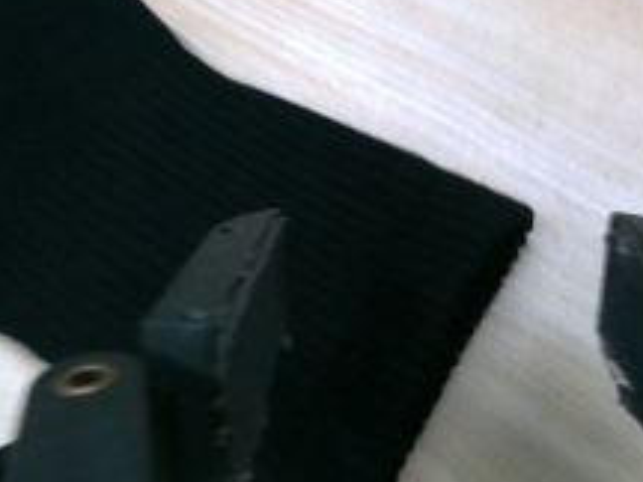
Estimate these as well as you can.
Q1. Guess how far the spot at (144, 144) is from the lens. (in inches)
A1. 5.9 in

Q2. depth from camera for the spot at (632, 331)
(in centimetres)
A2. 8.2 cm

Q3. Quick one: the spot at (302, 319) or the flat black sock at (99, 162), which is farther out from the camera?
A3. The flat black sock at (99, 162)

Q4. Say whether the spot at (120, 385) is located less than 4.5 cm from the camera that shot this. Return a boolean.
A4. False

